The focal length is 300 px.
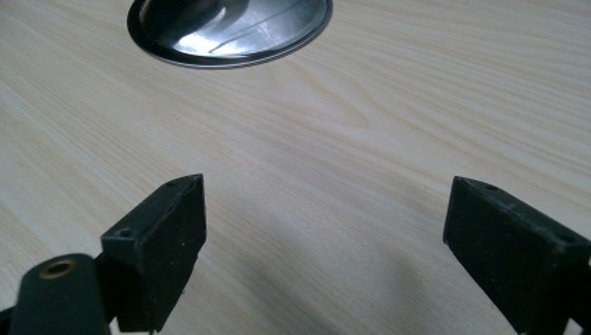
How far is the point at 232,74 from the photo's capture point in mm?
182

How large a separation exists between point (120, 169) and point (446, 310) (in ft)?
0.50

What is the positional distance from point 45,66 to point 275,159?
0.542 ft

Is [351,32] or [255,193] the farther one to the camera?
[351,32]

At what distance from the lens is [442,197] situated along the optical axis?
133 mm

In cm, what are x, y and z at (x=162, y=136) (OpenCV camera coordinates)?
(-6.8, -1.6, 15.6)

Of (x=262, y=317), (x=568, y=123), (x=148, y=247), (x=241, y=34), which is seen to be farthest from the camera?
(x=241, y=34)

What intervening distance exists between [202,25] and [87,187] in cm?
12.3

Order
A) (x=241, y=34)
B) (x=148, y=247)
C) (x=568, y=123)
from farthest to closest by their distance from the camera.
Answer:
(x=241, y=34)
(x=568, y=123)
(x=148, y=247)

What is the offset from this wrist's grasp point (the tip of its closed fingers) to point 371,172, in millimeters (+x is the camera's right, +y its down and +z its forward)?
(27, -4, 29)

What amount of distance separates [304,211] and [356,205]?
0.074ft

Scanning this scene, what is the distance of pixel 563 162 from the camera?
14.2 cm

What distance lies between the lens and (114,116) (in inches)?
6.47

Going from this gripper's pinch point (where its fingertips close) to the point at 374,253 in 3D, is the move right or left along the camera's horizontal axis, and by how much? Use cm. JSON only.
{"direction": "right", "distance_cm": 2.2}

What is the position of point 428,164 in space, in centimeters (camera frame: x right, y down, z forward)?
(6.3, -0.2, 14.3)

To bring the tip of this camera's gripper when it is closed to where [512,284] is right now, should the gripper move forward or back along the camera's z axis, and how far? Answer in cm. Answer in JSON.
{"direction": "back", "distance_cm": 4.4}

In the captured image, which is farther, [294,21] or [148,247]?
[294,21]

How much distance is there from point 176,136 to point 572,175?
19.0cm

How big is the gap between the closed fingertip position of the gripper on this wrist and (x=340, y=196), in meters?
0.03

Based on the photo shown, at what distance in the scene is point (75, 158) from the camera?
149 millimetres

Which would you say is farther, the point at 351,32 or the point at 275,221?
the point at 351,32

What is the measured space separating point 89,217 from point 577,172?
0.722 feet

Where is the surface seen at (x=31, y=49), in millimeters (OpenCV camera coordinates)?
(-175, -78, 200)

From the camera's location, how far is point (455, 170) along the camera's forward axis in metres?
0.14

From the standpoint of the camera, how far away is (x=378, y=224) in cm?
12.7

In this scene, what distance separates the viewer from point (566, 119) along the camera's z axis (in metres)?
0.16

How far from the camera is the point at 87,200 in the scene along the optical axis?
0.14m
